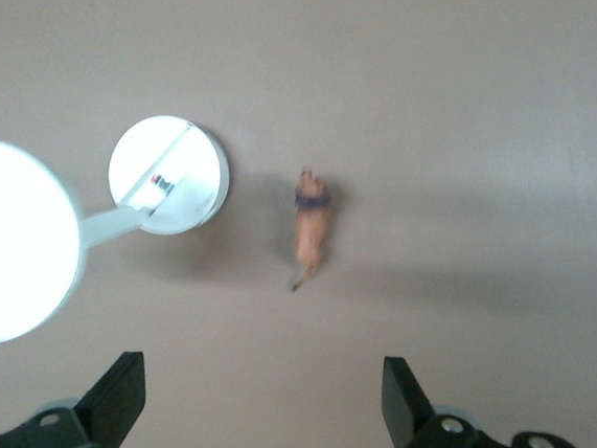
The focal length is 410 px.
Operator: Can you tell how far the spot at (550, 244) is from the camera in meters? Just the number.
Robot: 0.417
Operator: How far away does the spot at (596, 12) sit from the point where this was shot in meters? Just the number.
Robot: 0.390
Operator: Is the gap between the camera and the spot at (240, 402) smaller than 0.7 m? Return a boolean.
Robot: True
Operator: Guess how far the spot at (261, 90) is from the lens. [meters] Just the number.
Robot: 0.423
